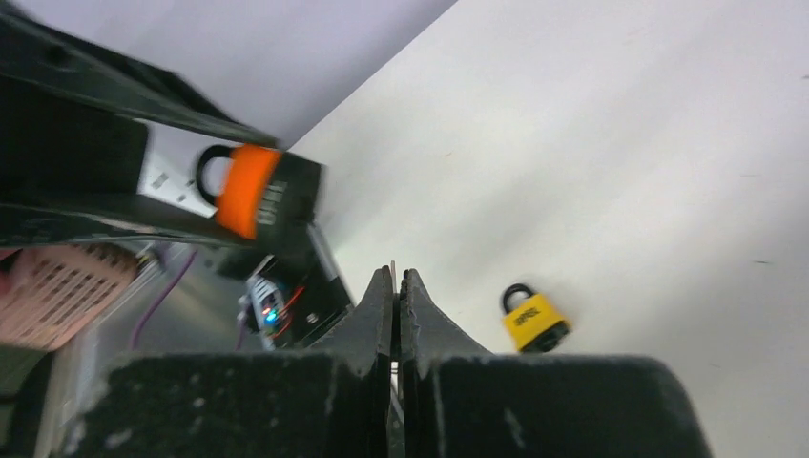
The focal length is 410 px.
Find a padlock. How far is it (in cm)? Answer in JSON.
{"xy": [537, 326], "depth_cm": 33.9}
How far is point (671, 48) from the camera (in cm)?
44.3
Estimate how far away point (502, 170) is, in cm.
47.6
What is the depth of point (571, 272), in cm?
37.7
